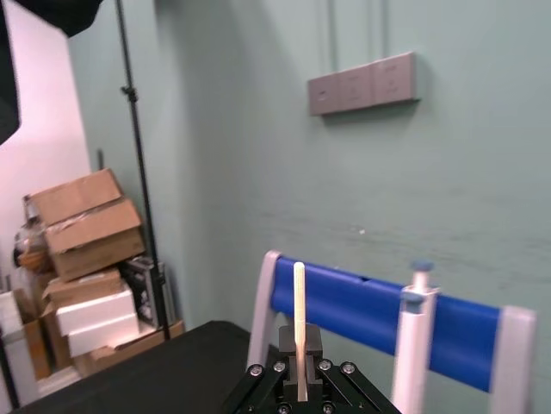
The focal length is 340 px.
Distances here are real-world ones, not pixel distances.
Please determine how far apart the spot at (253,218) and the spot at (537,105) are. 0.80 m
How far apart are the spot at (172,118) and the spot at (73,275) in real space, point to point? 0.90 m
Can you tell if the spot at (19,189) is closer to the camera than the spot at (537,105)? Yes or no? no
Distance of the spot at (172,118) from the lens? 1.40 m
Given the spot at (176,252) and the spot at (253,218), return the one farther from the camera. the spot at (176,252)
Depth reading at the spot at (73,275)? 1.61 m
the depth at the spot at (86,354)? 1.56 m
